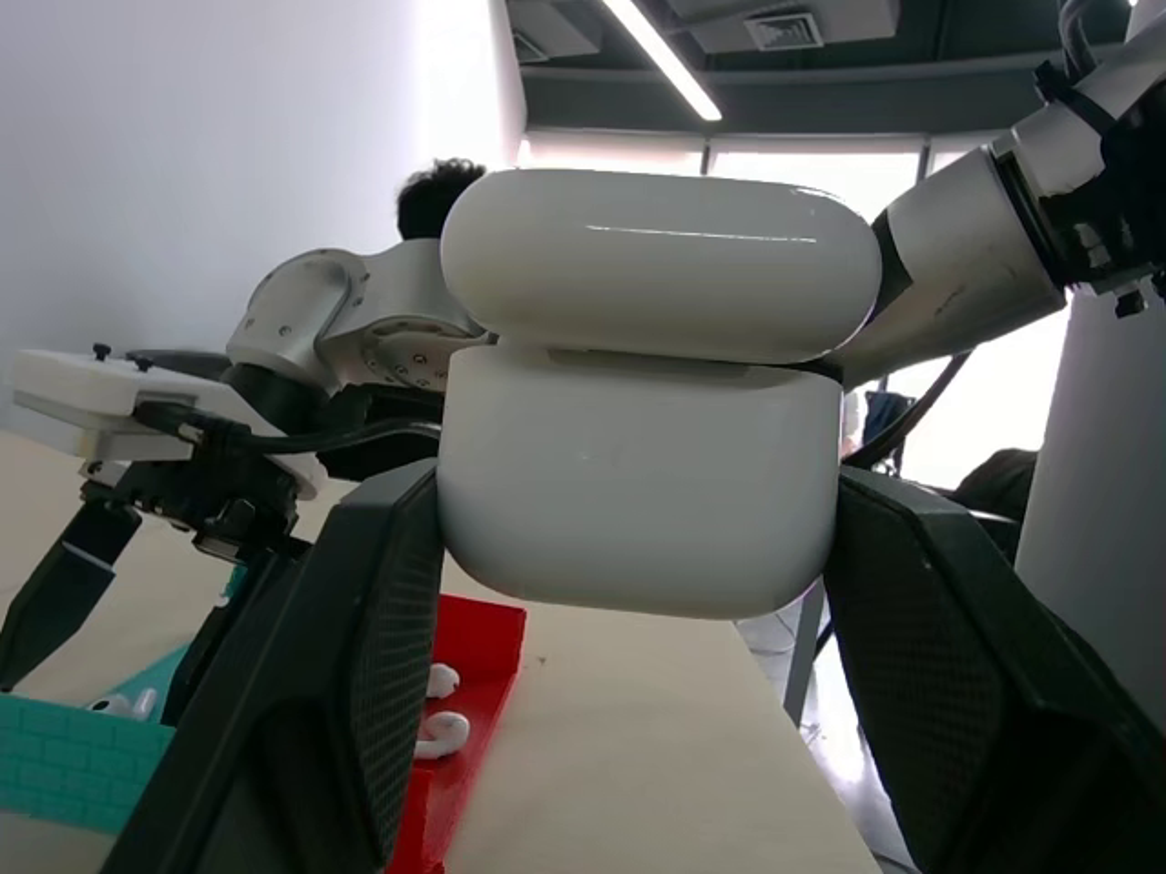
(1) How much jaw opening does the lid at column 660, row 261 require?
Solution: It's about 2.0 centimetres across.
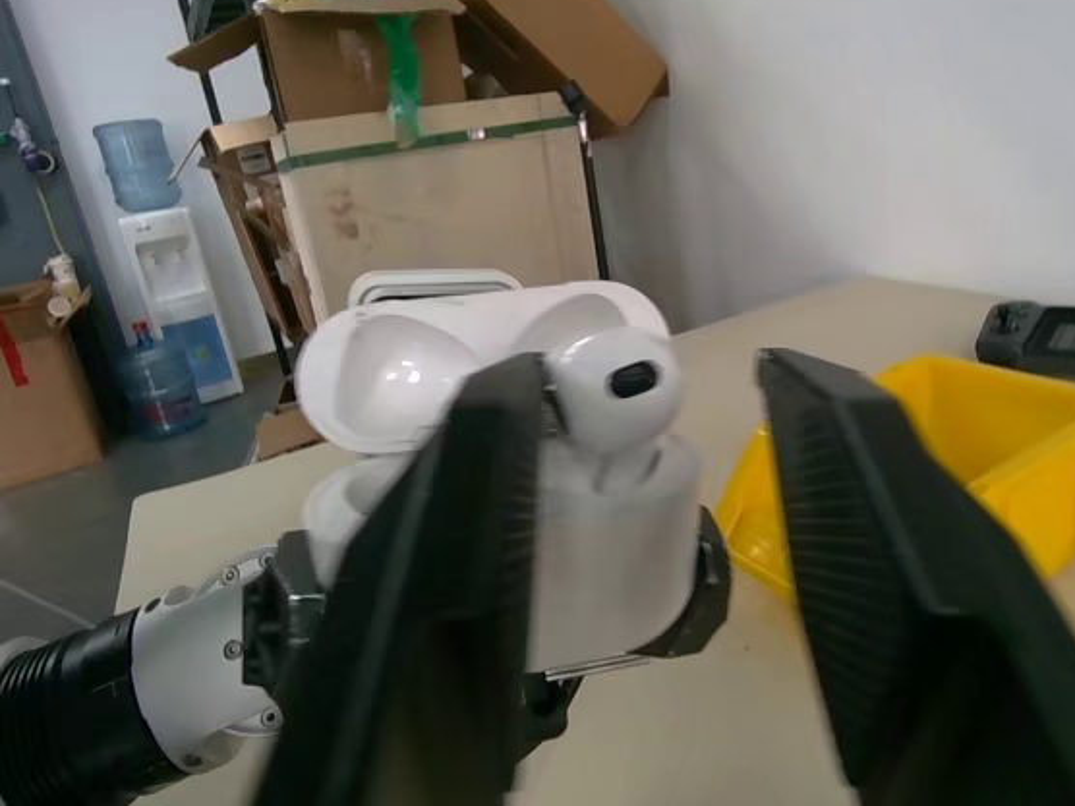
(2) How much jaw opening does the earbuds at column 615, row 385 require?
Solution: It's about 1.7 centimetres across.
